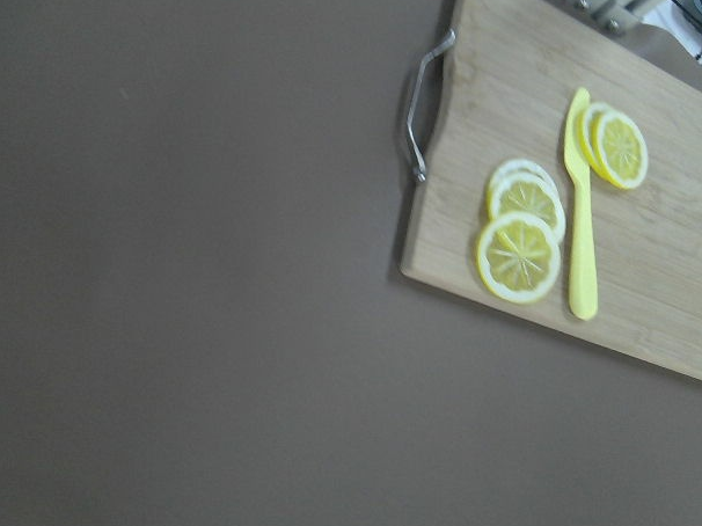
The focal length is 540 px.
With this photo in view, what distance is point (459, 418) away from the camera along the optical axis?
341 mm

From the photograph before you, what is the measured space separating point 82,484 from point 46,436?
0.097ft

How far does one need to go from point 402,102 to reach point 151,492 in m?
0.286

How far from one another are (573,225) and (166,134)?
0.905 feet

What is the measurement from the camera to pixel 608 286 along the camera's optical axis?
38.5cm

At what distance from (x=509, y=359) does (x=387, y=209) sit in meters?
0.131

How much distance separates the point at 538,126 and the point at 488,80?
0.163 feet

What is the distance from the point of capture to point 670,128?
1.452 ft

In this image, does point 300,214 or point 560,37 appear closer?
point 300,214

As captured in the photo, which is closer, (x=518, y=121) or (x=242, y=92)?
(x=242, y=92)

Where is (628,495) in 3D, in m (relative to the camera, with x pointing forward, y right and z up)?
(0.373, 0.194, -0.162)

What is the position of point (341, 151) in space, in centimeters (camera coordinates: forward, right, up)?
(35.2, -0.6, 7.3)

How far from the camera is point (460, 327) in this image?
355mm

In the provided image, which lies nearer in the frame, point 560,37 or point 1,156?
point 1,156

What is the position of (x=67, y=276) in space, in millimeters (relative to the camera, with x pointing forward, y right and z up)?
(281, -148, -7)

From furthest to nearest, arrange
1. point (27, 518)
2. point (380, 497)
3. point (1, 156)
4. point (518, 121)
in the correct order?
point (518, 121)
point (380, 497)
point (1, 156)
point (27, 518)

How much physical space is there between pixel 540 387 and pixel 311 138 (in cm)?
22.7

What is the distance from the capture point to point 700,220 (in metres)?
0.433

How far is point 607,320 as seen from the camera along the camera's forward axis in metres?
0.379

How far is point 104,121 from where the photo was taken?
30.4 centimetres

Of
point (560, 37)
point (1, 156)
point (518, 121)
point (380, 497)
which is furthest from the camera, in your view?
point (560, 37)

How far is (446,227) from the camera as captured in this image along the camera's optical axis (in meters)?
0.345

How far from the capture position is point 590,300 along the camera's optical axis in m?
0.366
